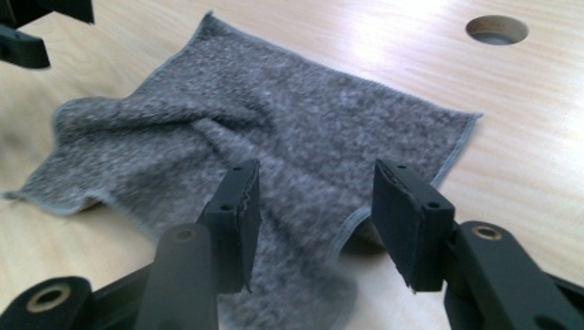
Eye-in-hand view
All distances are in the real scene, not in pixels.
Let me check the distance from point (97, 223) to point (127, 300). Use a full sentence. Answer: The real-world distance between point (97, 223) and point (127, 300) is approximately 0.181 m.
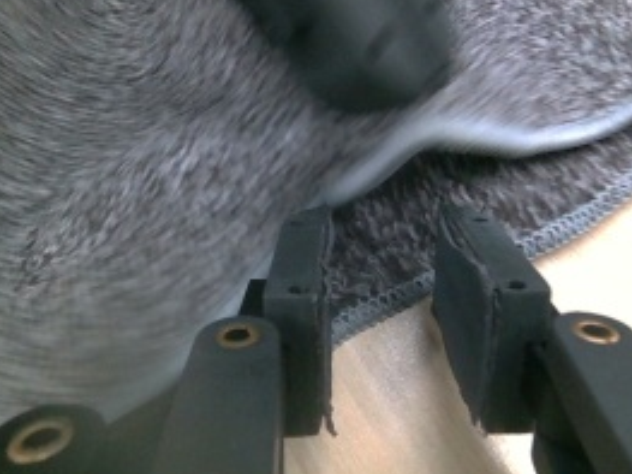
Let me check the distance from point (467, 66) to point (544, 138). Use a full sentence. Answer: The real-world distance between point (467, 66) and point (544, 138) is approximately 0.031 m.
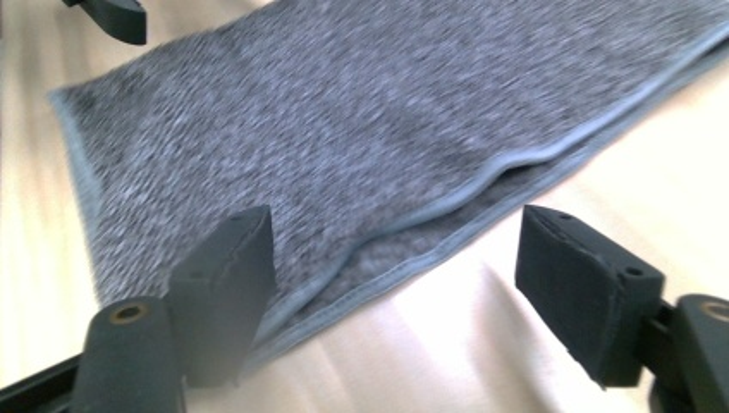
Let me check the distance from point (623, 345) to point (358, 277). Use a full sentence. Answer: The real-world distance between point (623, 345) and point (358, 277) is approximately 0.072 m.
